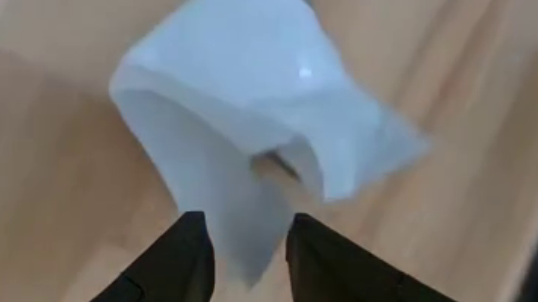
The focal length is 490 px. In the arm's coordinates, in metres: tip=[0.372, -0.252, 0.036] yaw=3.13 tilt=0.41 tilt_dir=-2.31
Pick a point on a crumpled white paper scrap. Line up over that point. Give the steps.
Crumpled white paper scrap: pixel (248, 123)
Spot straight below the gripper: (214, 214)
Offset right in the image ≈ 0.009 m
Offset up in the image ≈ 0.025 m
Image right, in the arm's axes = (cos(yaw), sin(yaw)) = (cos(3.13), sin(3.13)) = (-1.000, 0.012)
Image up, in the arm's axes = (-sin(yaw), cos(yaw)) = (-0.012, -1.000)
Move = offset right · image right + offset up · image up = 0.009 · (-1.000, 0.012) + 0.025 · (-0.012, -1.000) = (-0.009, -0.025) m
Goal = tip + move = (0.372, -0.252) + (-0.009, -0.025) = (0.363, -0.277) m
Distance to move = √((-0.009)² + (-0.025)²) = 0.027 m
Already lined up (within 0.02 m)? 0.027 ≥ 0.02, so no
